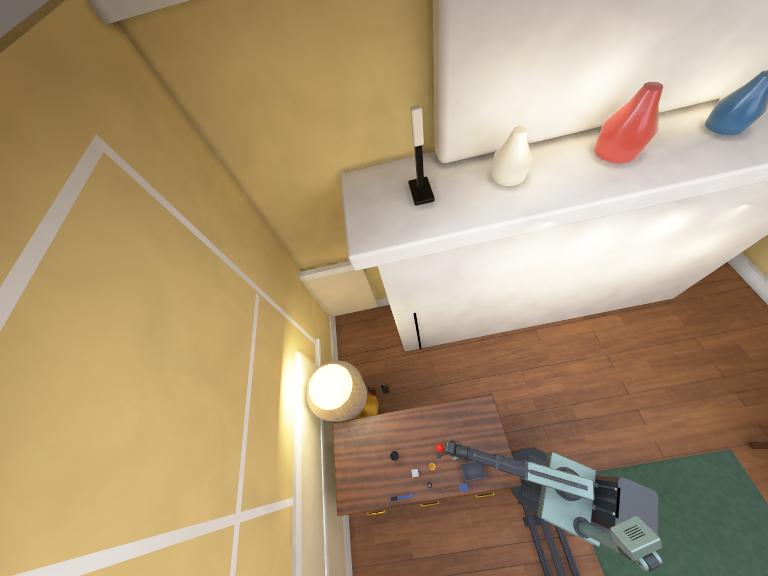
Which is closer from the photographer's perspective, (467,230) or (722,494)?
(467,230)

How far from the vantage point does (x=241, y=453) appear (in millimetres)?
1399

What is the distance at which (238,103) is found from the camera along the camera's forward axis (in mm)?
1511

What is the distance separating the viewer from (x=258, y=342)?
69.43 inches

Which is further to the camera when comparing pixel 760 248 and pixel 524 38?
pixel 760 248

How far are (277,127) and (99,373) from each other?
1.412 m

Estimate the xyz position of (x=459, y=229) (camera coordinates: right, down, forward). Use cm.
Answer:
(39.9, -30.9, 154.8)

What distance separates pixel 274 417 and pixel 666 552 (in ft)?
9.998

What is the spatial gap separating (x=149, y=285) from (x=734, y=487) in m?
4.138

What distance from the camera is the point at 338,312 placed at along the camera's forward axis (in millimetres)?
3388

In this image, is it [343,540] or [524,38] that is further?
[343,540]

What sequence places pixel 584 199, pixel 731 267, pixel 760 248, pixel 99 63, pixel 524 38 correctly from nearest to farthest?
pixel 99 63, pixel 524 38, pixel 584 199, pixel 760 248, pixel 731 267

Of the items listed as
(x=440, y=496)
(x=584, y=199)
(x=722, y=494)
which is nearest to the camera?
(x=584, y=199)

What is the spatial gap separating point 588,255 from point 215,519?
8.463 ft

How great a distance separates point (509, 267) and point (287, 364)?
67.57 inches

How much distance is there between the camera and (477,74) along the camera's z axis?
138.5 cm

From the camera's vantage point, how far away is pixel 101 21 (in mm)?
1124

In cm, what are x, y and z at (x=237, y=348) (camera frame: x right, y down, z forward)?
(-77.2, 31.9, 154.3)

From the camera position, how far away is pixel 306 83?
1.479 metres

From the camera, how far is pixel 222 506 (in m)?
1.213

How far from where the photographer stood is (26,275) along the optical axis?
736mm

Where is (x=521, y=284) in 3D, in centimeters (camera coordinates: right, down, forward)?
(108.3, -2.8, 230.5)

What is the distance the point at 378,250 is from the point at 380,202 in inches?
13.91
